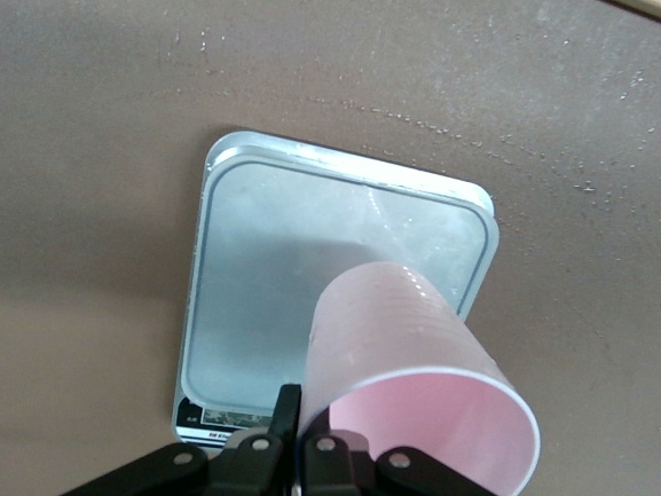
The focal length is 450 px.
**Question:** The scale at pixel column 270, row 244 to the pink cup at pixel column 403, row 353, how far? [meters] Answer in JSON.
**Answer:** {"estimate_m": 0.101}

**Question:** Estimate how far from the lens the scale at pixel column 270, row 244 is. [meters] Answer in JSON.
**Answer:** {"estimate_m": 0.206}

**Question:** What's the depth to the pink cup at pixel column 403, row 353? [meters] Answer in JSON.
**Answer:** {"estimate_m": 0.123}

**Question:** From the camera, how far is point column 199, row 131? [meters] Answer in JSON.
**Answer:** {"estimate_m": 0.219}

